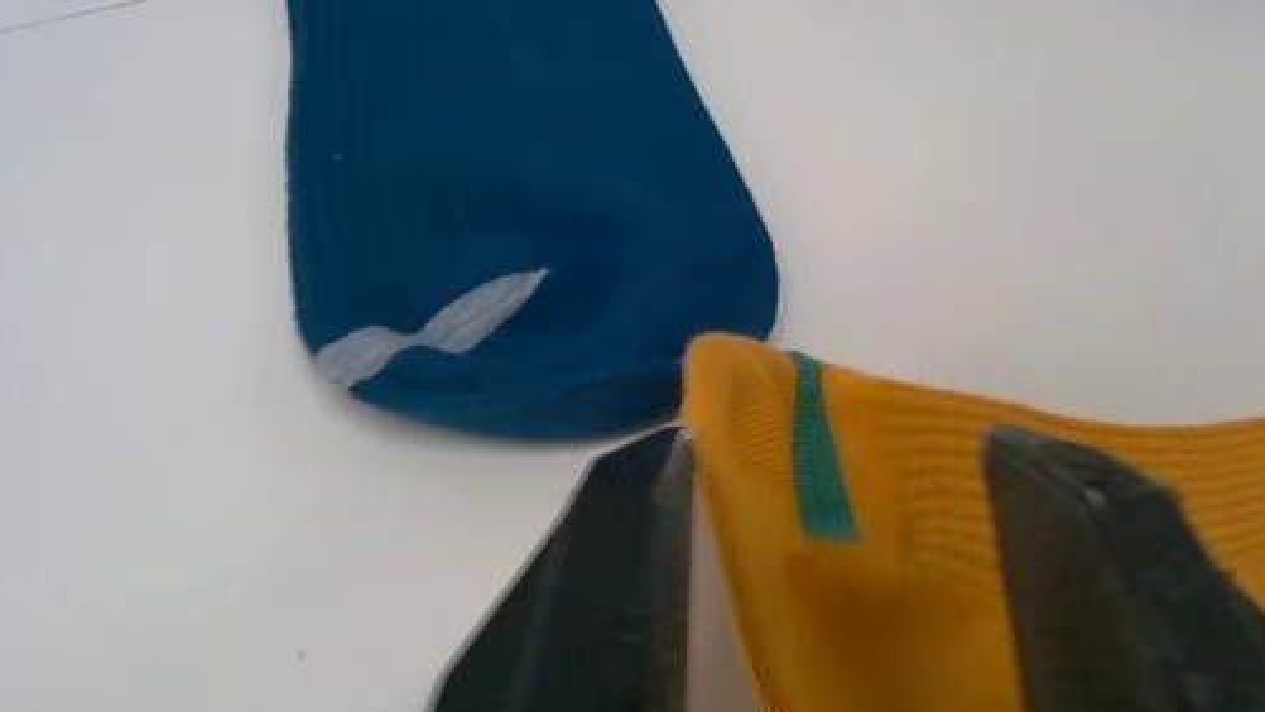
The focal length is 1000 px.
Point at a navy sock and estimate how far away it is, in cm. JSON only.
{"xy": [526, 218], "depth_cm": 16.8}
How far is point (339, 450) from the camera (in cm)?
14.1
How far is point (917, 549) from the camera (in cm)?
12.5
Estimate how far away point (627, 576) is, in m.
0.071
